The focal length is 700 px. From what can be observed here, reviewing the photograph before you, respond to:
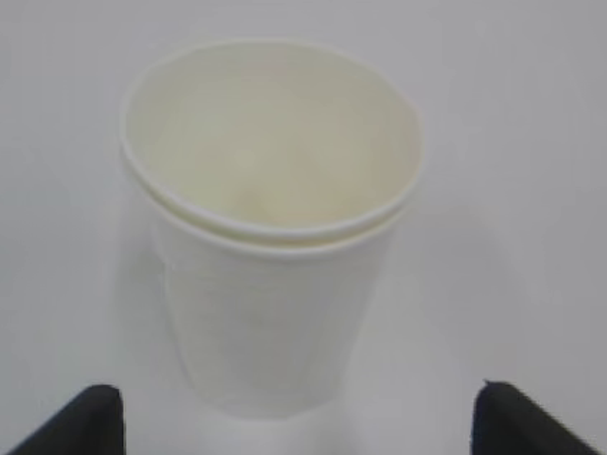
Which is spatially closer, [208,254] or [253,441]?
[208,254]

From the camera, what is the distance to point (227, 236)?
0.14 metres

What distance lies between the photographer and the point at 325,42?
354 millimetres

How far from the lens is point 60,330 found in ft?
0.71

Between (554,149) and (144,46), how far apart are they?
7.60 inches

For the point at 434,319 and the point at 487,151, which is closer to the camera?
the point at 434,319

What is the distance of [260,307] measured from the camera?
0.517 ft

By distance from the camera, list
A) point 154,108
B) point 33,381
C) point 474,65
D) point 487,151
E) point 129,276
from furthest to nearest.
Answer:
point 474,65
point 487,151
point 129,276
point 33,381
point 154,108

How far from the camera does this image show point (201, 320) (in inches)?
6.70

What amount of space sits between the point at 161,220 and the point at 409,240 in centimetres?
12.6

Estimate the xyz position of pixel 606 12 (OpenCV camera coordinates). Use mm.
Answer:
(163, -116, 392)

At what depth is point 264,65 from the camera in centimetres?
18.9

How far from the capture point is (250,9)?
1.225 ft

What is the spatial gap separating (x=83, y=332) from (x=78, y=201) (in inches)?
2.43

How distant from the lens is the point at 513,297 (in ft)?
0.78

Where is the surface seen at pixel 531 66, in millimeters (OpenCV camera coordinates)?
(110, -77, 347)

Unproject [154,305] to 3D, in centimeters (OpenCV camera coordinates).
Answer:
(-4.8, 2.5, 22.6)

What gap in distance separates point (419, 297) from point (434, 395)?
0.125 ft

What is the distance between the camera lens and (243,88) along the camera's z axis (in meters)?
0.19

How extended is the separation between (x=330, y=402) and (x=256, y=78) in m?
0.09

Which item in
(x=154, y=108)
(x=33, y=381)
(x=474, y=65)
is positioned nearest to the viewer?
(x=154, y=108)

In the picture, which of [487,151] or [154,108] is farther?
[487,151]

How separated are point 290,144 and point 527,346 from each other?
3.90 inches
